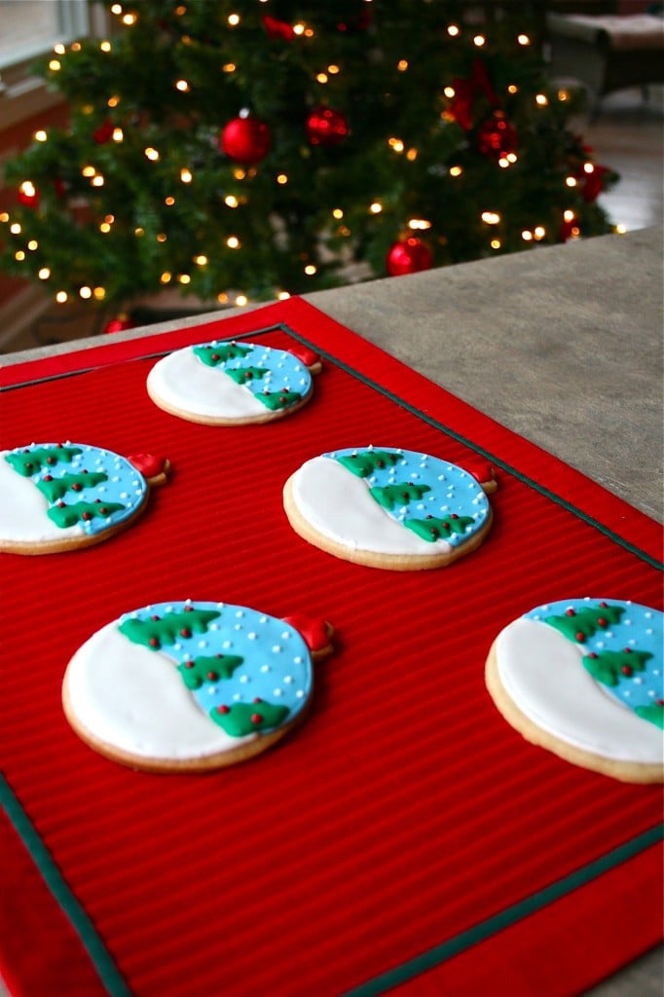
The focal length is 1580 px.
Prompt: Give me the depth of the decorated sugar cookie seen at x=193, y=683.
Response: Estimated at 49.7 centimeters.

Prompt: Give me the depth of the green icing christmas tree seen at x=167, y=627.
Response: Estimated at 52.0 centimeters.

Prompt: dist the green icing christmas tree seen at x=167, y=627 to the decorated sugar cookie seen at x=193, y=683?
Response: They're about 3.0 centimeters apart.

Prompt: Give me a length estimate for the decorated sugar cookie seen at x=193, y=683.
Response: 8.6 centimeters, roughly.

